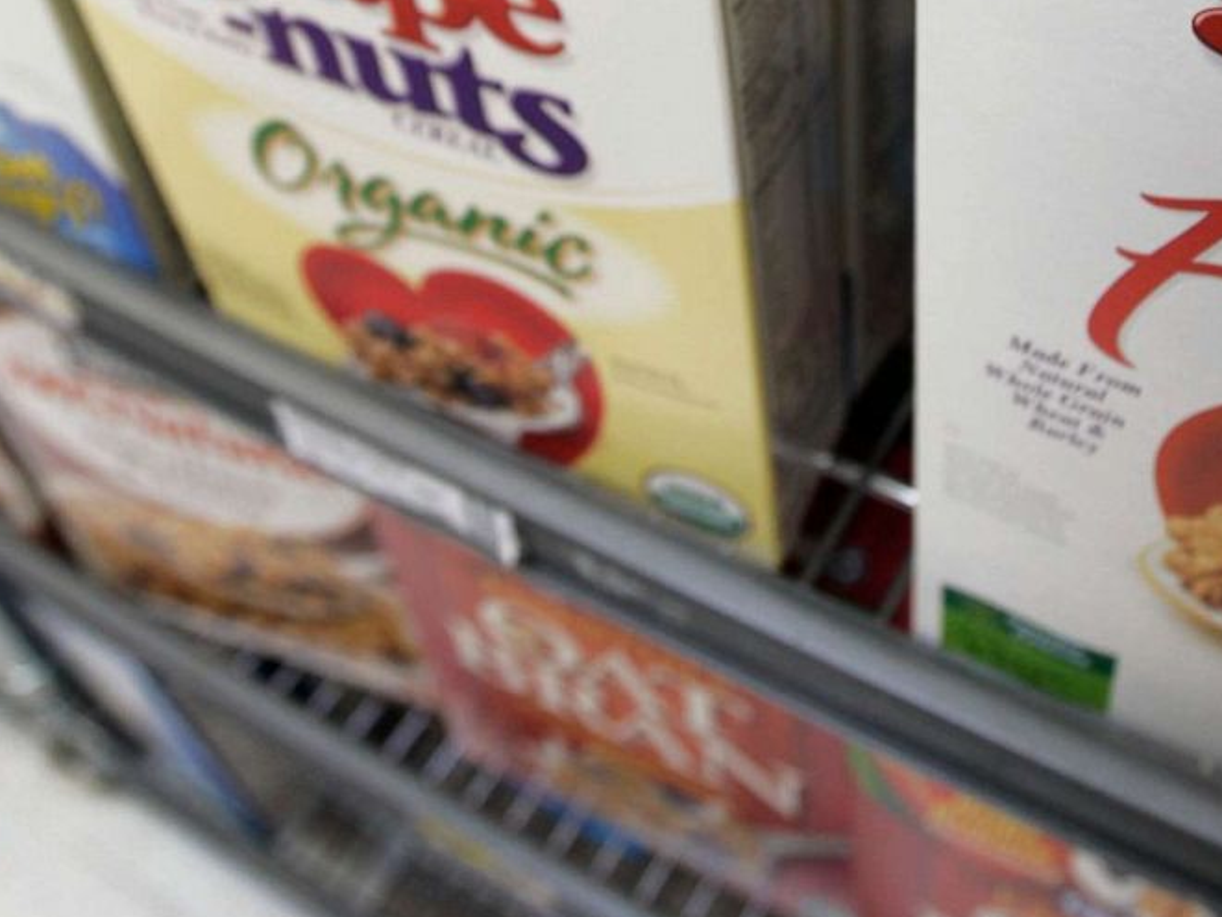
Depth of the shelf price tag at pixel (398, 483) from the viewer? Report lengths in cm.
~53.0 centimeters
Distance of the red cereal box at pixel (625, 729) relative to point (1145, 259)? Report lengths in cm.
~34.0 centimeters
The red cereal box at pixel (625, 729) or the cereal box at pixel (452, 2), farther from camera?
the red cereal box
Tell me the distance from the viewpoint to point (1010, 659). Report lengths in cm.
~47.7 centimeters
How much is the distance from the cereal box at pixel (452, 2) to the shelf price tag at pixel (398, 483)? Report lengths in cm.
~16.6 centimeters
